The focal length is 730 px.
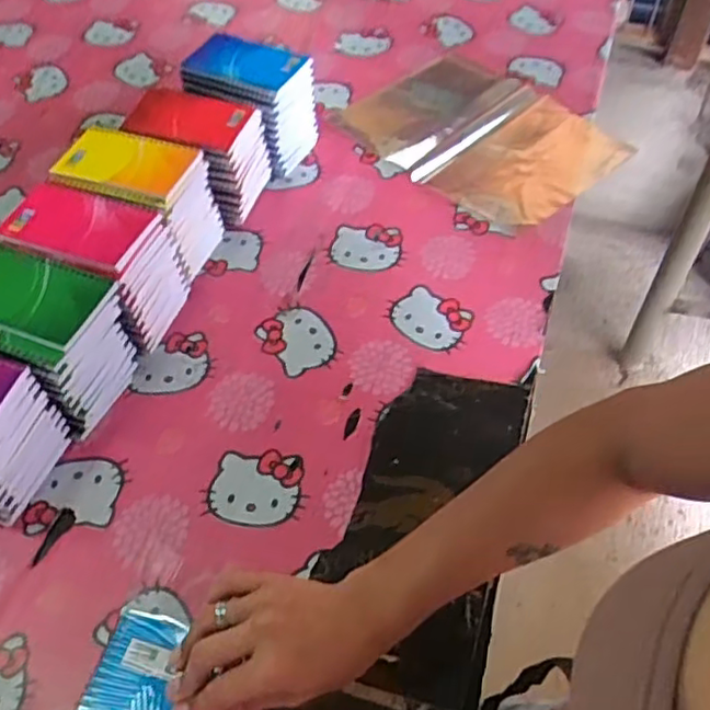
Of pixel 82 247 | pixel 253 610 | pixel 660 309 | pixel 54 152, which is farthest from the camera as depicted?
pixel 660 309

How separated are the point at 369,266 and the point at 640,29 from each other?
174.0 centimetres

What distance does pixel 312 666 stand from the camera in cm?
46.9

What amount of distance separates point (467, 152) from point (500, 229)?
159 mm

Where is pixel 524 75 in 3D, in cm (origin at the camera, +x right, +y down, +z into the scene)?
(26.3, -43.6, 114.1)

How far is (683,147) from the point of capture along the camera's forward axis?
90.44 inches

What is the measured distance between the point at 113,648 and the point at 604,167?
82.9 centimetres

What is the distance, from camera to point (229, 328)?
0.770m

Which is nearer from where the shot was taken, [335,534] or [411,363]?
[335,534]

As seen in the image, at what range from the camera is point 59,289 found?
0.651 meters

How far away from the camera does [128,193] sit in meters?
0.727

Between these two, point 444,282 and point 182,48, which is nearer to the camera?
point 444,282

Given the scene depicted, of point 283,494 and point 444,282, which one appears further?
point 444,282

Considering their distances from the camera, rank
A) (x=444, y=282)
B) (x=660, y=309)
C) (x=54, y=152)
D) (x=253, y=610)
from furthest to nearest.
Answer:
(x=660, y=309) → (x=54, y=152) → (x=444, y=282) → (x=253, y=610)

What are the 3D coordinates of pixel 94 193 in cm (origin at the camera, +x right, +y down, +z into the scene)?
(-26.0, -16.2, 73.4)

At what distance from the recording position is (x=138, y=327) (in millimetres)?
716

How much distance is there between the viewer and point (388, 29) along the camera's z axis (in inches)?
47.26

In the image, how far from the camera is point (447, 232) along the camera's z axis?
87.7 centimetres

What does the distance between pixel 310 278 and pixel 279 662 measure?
44.6 centimetres

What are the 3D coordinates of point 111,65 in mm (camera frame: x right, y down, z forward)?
(-365, -434, 1099)

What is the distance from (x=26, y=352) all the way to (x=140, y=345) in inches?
5.34

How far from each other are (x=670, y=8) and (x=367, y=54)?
1.296 m

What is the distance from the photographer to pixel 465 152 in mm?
997
